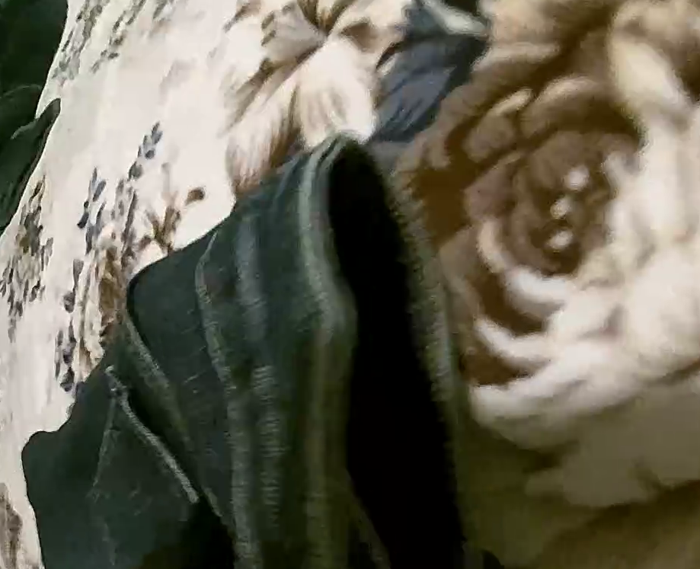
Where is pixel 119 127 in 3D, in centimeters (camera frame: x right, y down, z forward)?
(-22.2, -16.8, 41.1)

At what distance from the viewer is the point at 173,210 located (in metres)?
0.310

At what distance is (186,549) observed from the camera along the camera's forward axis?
0.257 feet

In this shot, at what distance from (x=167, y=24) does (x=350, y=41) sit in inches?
10.68

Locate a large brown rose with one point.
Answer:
(627, 267)

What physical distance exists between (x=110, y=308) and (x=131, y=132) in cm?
16.9

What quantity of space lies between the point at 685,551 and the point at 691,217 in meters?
0.111

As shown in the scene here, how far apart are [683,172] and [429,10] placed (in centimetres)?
14.3

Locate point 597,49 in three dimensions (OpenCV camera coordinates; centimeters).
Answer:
(9.8, -9.9, 15.2)

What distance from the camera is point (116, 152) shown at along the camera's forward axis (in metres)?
0.399

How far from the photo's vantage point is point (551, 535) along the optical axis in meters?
0.134

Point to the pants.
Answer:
[322,404]

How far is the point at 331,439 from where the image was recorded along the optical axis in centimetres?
8.1

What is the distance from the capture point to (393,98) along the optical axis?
0.211 m

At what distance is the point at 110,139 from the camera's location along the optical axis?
418 mm

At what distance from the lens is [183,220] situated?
0.983ft
